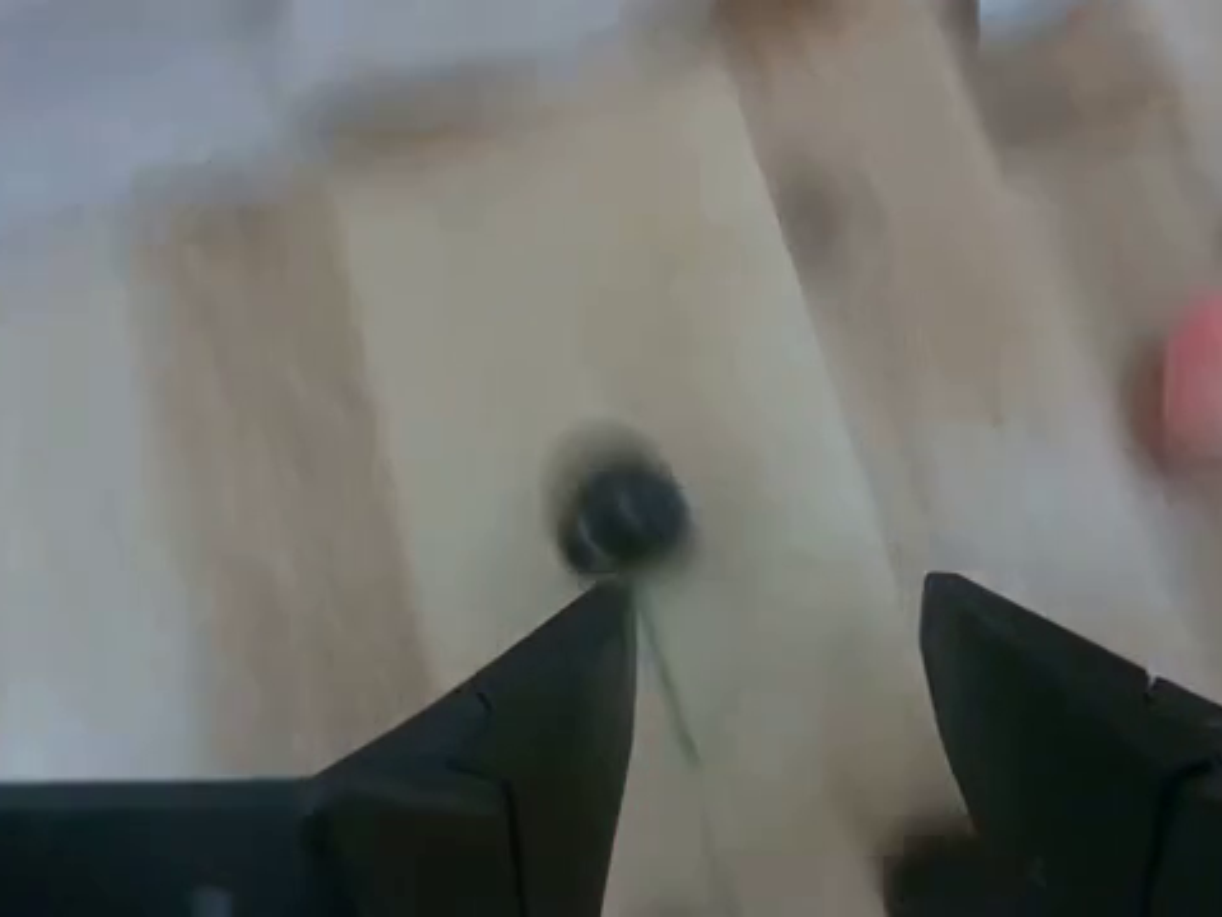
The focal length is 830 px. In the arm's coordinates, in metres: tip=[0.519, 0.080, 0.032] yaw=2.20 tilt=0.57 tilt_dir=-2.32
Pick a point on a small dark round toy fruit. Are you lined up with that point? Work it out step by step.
Small dark round toy fruit: pixel (625, 518)
Spot straight below the gripper: (786, 610)
Error right in the picture: about -0.026 m
Error up in the picture: about 0.014 m
Picture right, in the arm's axes = (cos(yaw), sin(yaw)) = (cos(2.20), sin(2.20)) = (-0.589, 0.808)
Picture up, in the arm's axes = (-sin(yaw), cos(yaw)) = (-0.808, -0.589)
Move = error right * picture right + error up * picture up = -0.026 * (-0.589, 0.808) + 0.014 * (-0.808, -0.589) = (0.004, -0.029) m
Target = tip + move = (0.519, 0.080) + (0.004, -0.029) = (0.523, 0.051) m
Distance to move = sqrt(0.004^2 + (-0.029)^2) = 0.029 m
Lined up (within 0.02 m)? 0.029 >= 0.02, so no
